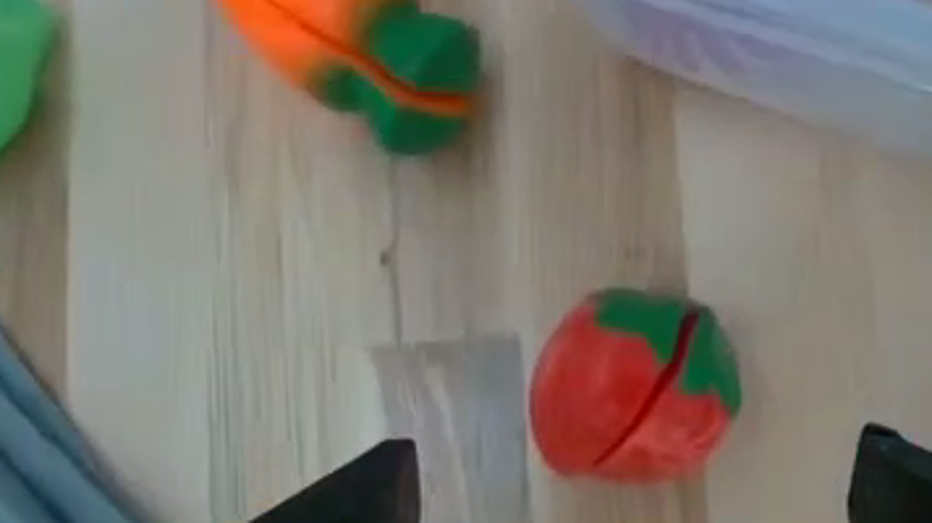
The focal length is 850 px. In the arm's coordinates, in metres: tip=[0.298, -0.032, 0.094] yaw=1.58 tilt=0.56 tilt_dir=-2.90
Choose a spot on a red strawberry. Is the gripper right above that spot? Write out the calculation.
Red strawberry: at (637, 372)
Going straight down, the gripper lands at: (650, 481)
Gap right in the image ≈ -0.002 m
Gap up in the image ≈ 0.021 m
Image right, in the arm's axes = (cos(yaw), sin(yaw)) = (cos(1.58), sin(1.58)) = (-0.009, 1.000)
Image up, in the arm's axes = (-sin(yaw), cos(yaw)) = (-1.000, -0.009)
Move = gap right × image right + gap up × image up = -0.002 × (-0.009, 1.000) + 0.021 × (-1.000, -0.009) = (-0.021, -0.002) m
Target = tip + move = (0.298, -0.032) + (-0.021, -0.002) = (0.277, -0.034) m
Length of the move = √((-0.021)² + (-0.002)²) = 0.021 m
Lined up (within 0.02 m)? 0.021 ≥ 0.02, so no
